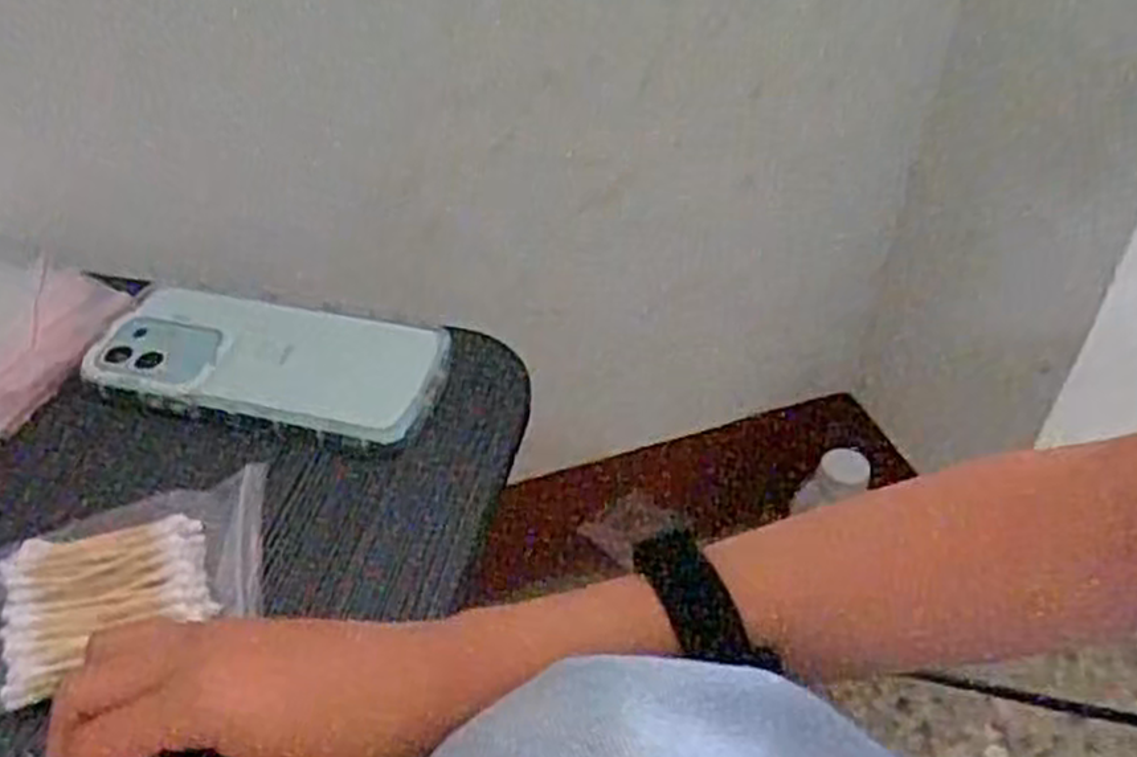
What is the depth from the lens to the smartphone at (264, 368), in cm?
48.6
